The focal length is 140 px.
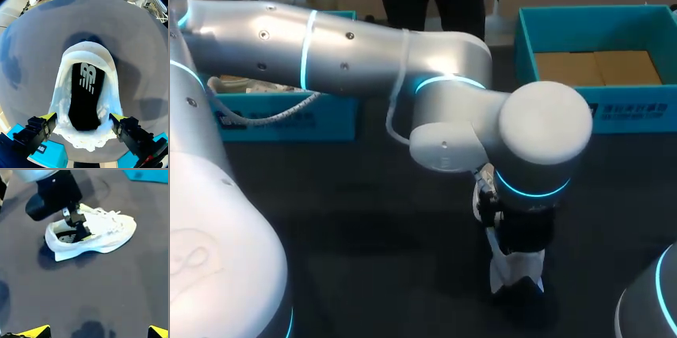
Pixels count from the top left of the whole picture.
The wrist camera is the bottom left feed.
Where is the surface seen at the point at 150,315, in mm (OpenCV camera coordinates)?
(201, 183, 341)

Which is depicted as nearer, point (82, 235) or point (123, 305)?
point (82, 235)

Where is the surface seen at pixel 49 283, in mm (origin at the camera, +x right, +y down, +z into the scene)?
(-106, 88, 397)

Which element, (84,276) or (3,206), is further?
(3,206)

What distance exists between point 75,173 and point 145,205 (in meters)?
0.384

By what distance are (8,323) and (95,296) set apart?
0.304m

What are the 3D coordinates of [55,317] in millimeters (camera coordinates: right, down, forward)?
(-87, 179, 356)

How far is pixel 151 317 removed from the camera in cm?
33.9

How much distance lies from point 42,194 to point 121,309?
0.353 metres

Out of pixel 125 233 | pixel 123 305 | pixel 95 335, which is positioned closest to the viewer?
pixel 95 335

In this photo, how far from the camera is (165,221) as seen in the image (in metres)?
0.482

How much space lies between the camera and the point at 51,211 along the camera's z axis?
0.247 metres

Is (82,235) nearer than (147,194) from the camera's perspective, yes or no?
Yes

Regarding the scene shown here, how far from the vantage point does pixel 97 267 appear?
411 mm

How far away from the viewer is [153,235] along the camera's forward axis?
45.3cm

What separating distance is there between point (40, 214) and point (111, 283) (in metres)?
0.276

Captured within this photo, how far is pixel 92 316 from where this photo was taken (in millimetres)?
353

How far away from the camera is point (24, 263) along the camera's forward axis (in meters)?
0.428

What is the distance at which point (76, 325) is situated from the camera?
1.128ft

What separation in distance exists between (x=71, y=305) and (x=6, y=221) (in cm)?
45.8

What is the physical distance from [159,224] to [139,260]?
198 mm

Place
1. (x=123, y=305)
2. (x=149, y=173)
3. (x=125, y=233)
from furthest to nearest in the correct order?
(x=149, y=173) → (x=125, y=233) → (x=123, y=305)

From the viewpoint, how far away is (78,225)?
0.904 feet
